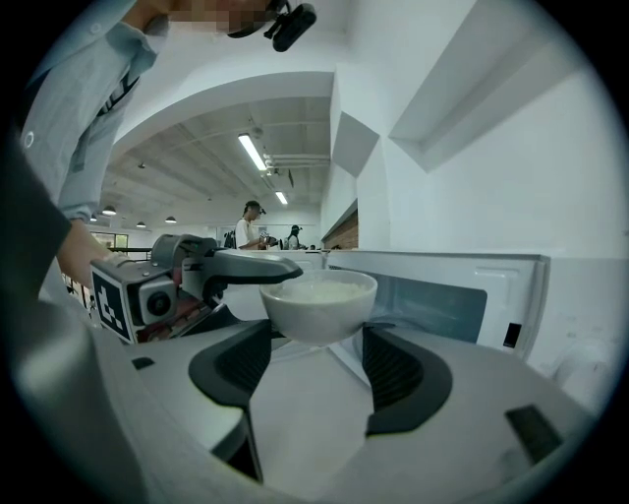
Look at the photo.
So how far away from us is the point at 200,274 in this picture (inches)? A rough figure will do. Number only. 5
Between the point at 200,274 and the point at 415,241, how far is it (inches)? A rough figure will do. Number only. 23
Note to self: check how much farther the point at 291,221 is from the camera than the point at 200,156. Use inches. A rough figure will do. Number only. 86
I want to know how far the point at 407,317 is from the camera. Use inches. A rough figure will do. Number only. 15
Which is farther out, the point at 325,177 or the point at 415,241? point at 325,177
Is the point at 407,255 more distant from the camera than 4 inches? True or false? True
